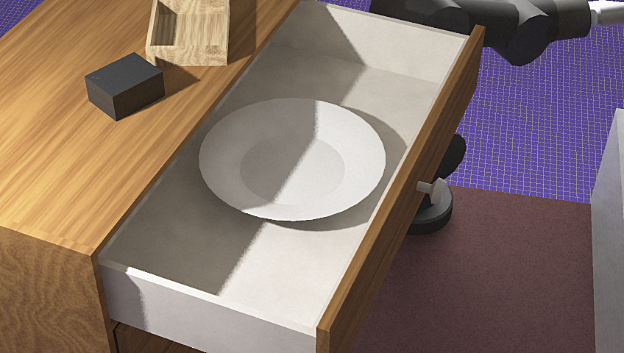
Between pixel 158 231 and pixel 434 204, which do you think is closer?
pixel 158 231

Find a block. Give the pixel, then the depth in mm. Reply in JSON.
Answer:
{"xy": [125, 86], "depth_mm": 964}

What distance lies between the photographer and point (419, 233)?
1.586 meters

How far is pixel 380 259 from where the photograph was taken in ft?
2.986

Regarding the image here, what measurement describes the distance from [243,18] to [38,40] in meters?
0.231

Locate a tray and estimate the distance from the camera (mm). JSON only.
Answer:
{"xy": [188, 33], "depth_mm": 1085}

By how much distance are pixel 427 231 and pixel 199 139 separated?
1.931 feet

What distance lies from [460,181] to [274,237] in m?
1.968

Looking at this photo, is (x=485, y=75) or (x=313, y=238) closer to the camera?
(x=313, y=238)

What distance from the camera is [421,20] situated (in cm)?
130.0

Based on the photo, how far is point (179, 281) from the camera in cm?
94.9

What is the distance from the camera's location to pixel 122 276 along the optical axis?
864mm

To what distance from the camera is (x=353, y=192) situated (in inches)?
40.35

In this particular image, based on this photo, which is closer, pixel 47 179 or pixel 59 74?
pixel 47 179

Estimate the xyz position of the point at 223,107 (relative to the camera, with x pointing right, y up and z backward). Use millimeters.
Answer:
(-106, 82, -1153)

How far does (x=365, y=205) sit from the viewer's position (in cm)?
103.1

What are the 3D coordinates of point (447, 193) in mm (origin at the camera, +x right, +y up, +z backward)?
(227, -29, -1619)

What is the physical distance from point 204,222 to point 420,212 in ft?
2.111

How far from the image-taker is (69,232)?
0.857m
